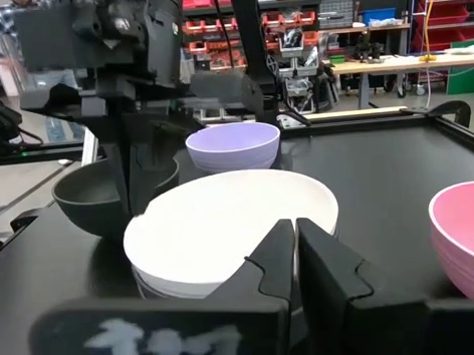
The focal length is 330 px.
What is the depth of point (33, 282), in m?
0.347
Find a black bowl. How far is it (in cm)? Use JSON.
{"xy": [83, 193], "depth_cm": 42.7}
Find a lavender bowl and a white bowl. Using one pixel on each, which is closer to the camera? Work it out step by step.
Lavender bowl: at (224, 142), depth ≈ 57.6 cm
White bowl: at (233, 203), depth ≈ 28.3 cm
Comparison: 28.3 < 57.6
Closer to the camera: white bowl
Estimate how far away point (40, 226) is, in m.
0.453
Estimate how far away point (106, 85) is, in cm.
19.9
